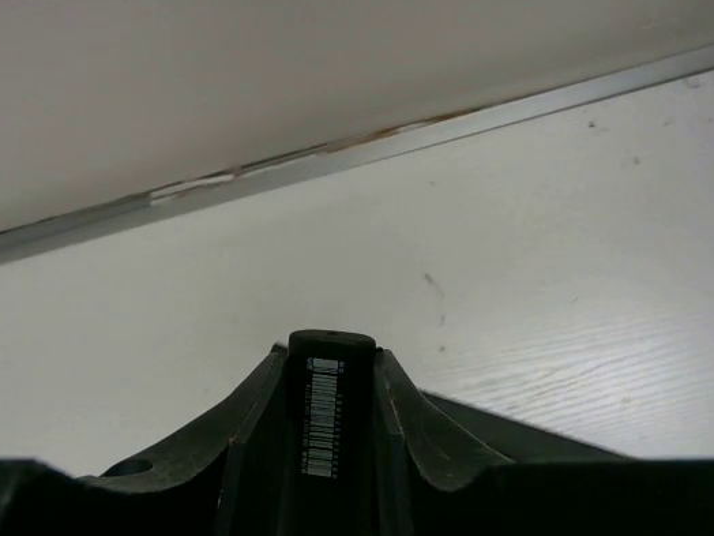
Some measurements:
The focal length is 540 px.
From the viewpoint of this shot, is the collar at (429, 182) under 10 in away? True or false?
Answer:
collar not found
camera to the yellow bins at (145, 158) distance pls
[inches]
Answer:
yellow bins not visible
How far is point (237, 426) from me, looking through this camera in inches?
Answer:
3.6
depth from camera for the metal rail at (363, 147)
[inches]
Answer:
18.5
